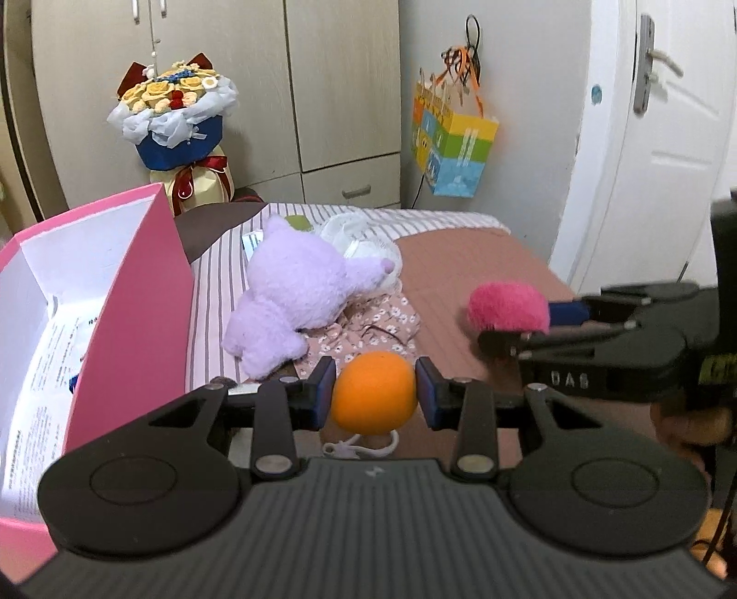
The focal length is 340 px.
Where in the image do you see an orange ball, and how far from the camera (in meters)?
(374,392), 0.129 meters

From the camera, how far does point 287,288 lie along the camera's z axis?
210 mm

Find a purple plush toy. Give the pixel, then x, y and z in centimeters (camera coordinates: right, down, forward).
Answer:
(295, 295), at (-4.7, 0.7, 20.9)

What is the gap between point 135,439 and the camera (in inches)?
2.32

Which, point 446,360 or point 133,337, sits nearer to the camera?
point 133,337

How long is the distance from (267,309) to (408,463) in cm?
17.1

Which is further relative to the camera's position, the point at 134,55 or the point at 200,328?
the point at 134,55

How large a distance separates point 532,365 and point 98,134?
1.004 m

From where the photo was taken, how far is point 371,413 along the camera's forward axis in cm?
12.8

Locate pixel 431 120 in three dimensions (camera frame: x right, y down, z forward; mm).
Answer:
(135, -373, 714)

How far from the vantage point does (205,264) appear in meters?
0.339

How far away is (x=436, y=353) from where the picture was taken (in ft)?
0.822

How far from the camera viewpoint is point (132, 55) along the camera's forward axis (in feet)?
1.793

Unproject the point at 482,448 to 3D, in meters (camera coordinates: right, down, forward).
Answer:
(0.024, 0.036, 0.067)

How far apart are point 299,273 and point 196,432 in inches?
5.88

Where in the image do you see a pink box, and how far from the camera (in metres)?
[134,295], 0.170 metres

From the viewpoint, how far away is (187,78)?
0.522 m

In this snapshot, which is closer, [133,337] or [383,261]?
[133,337]

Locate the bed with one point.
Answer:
(484, 277)

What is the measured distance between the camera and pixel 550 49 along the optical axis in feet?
1.482

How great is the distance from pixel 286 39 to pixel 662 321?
970 mm
